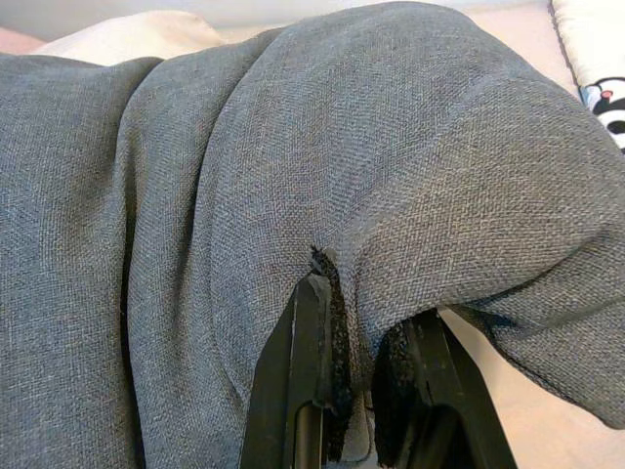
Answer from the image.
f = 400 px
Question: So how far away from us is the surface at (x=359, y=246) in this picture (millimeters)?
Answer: 83

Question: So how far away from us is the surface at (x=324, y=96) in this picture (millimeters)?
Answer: 123

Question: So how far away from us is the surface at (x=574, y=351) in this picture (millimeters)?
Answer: 82

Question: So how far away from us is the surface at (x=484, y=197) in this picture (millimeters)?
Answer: 79

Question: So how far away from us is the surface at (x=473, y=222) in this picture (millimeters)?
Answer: 77

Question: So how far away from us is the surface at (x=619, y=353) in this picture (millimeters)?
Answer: 80

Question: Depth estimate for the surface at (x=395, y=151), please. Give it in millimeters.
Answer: 97

